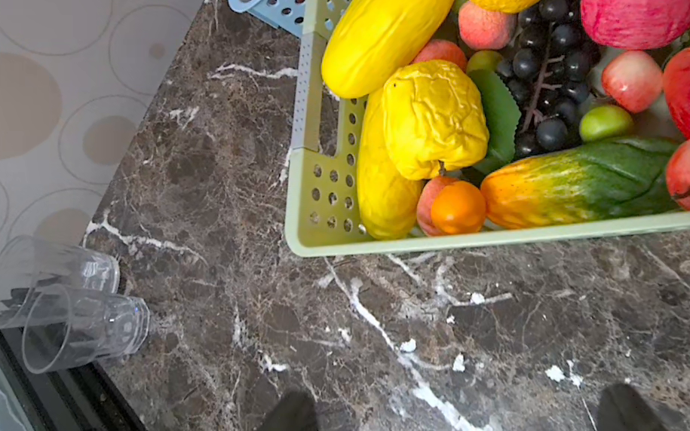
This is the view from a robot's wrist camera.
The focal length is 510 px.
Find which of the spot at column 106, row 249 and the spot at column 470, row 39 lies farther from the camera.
The spot at column 106, row 249
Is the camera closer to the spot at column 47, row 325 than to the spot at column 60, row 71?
Yes
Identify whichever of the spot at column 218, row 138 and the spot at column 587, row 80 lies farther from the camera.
The spot at column 218, row 138
